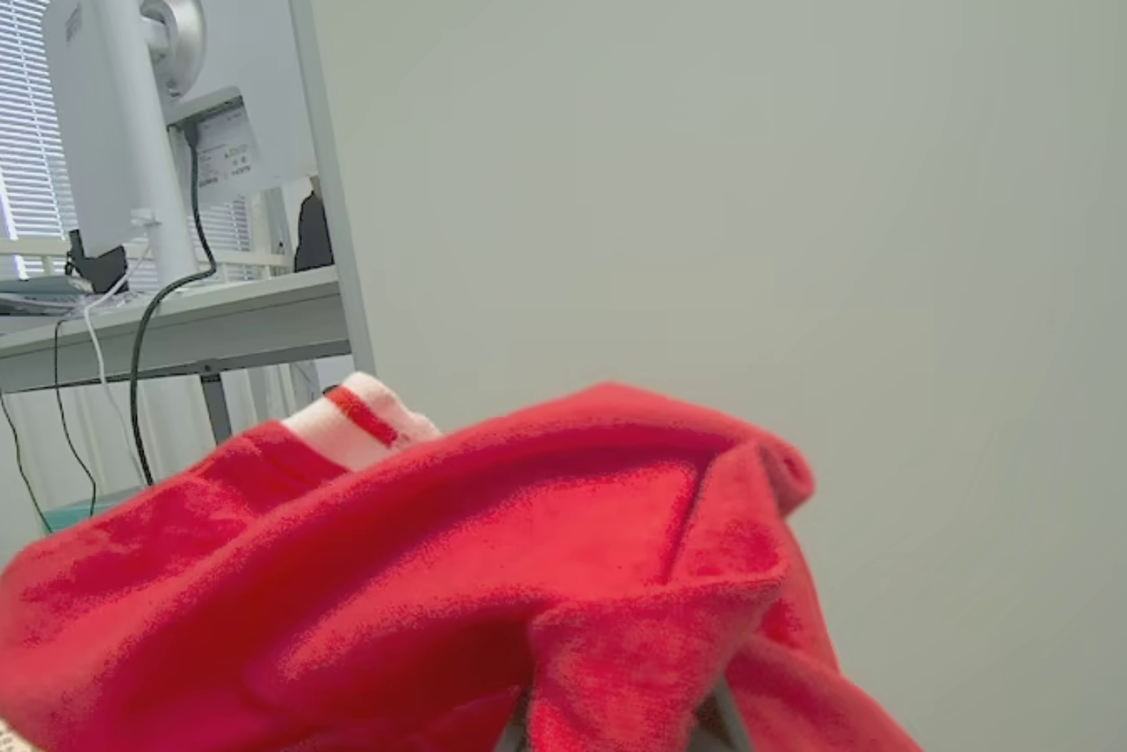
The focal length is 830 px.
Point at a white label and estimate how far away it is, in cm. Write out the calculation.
Location: (230, 138)
Edge pixels: (226, 111), (226, 200)
Apparent size = 200 - 111 = 89 px
Real size: about 10.6 cm
Depth = focal length * real size / apparent size = 830 * 10.6 / 89 = 98.9 cm
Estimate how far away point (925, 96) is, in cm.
59.9
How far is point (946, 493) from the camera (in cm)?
65.4
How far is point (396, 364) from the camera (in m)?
0.814
